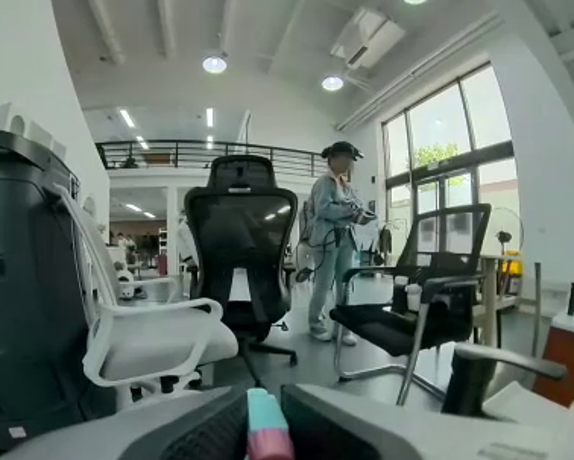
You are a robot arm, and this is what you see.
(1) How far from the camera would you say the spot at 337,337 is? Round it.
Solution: Seen from the camera, the spot at 337,337 lies at a depth of 108 centimetres.
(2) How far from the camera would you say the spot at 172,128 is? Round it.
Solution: Seen from the camera, the spot at 172,128 lies at a depth of 561 centimetres.
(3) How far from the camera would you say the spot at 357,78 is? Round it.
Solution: Seen from the camera, the spot at 357,78 lies at a depth of 507 centimetres.
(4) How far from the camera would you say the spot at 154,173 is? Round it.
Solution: Seen from the camera, the spot at 154,173 lies at a depth of 484 centimetres.
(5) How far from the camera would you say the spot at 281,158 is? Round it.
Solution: Seen from the camera, the spot at 281,158 lies at a depth of 596 centimetres.
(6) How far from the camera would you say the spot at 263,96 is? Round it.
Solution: Seen from the camera, the spot at 263,96 lies at a depth of 566 centimetres.
